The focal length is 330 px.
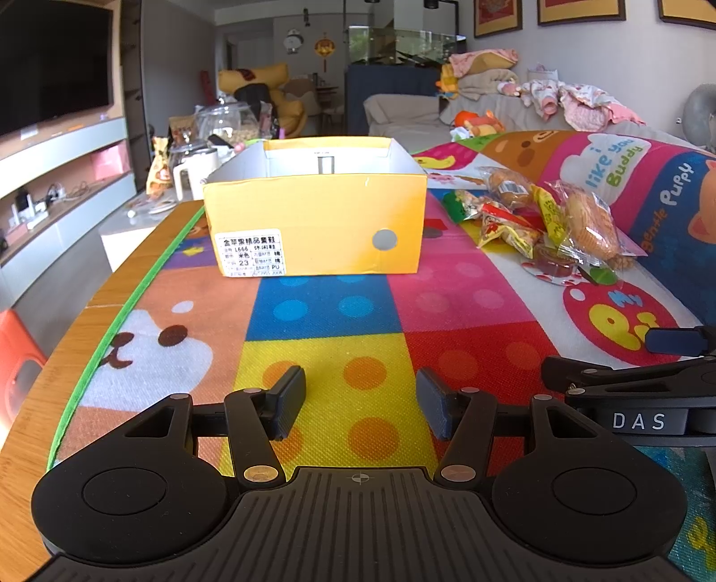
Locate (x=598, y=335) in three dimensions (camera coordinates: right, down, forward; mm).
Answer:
(170, 28, 190)

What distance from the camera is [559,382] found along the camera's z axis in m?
0.145

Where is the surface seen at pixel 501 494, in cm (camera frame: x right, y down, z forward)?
(2.7, 3.7, 5.0)

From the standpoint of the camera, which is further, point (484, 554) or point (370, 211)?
point (370, 211)

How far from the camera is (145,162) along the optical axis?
249.3 cm

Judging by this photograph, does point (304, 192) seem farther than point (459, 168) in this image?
No

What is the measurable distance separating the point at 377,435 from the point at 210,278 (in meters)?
0.185

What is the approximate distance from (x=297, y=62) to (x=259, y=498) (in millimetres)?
5596

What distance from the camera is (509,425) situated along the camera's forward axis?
88 millimetres

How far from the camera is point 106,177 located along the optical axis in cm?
204.9

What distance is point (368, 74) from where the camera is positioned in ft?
6.818

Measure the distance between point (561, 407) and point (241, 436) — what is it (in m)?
0.088

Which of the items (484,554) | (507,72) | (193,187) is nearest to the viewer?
(484,554)

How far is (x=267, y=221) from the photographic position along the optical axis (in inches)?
8.73

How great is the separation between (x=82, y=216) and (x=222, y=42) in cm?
382.9

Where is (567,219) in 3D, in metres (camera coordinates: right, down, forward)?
(0.188, -0.068, 0.252)

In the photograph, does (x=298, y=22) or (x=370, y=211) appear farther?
(x=298, y=22)

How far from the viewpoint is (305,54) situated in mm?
4140

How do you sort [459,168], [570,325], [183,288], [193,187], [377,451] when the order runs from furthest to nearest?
[193,187], [459,168], [183,288], [570,325], [377,451]

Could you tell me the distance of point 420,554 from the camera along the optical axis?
0.039 meters

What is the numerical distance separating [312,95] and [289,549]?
413.4 centimetres

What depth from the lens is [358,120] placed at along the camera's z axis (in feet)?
7.390

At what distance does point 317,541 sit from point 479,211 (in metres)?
0.344
